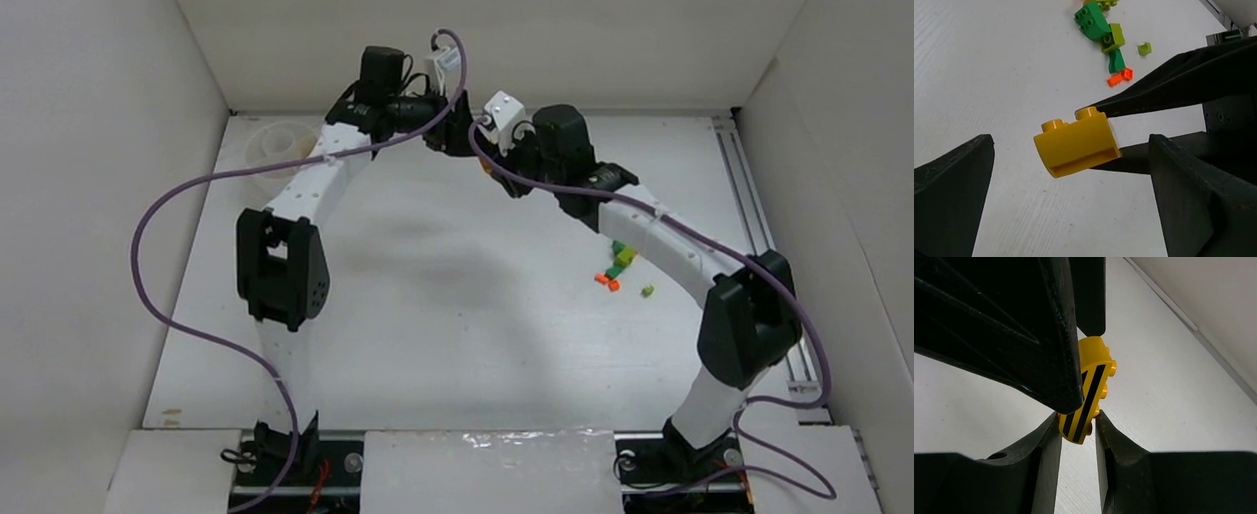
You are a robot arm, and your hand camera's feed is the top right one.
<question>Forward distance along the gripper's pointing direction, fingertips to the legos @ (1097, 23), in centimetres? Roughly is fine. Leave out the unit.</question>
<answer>28</answer>
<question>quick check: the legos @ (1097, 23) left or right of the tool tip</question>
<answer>right</answer>
